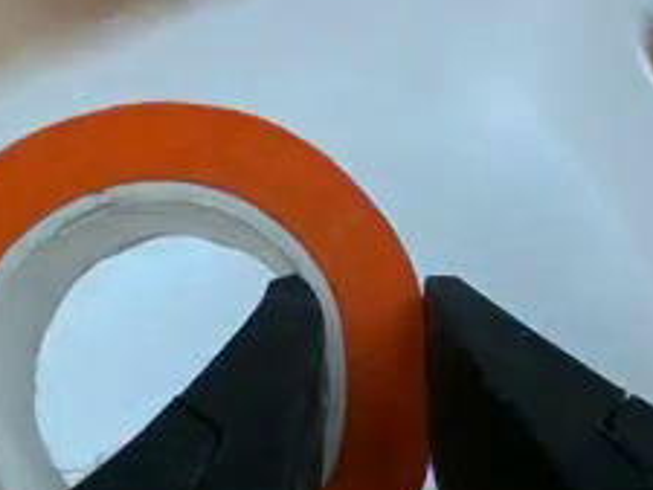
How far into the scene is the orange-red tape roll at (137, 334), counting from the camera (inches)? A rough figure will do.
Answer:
10 in
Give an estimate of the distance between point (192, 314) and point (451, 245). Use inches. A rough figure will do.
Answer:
3 in
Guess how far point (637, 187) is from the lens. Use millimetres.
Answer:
245 mm
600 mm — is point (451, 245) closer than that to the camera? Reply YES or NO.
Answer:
YES
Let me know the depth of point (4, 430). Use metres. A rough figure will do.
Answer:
0.10 m
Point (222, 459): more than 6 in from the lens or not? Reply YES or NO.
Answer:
NO
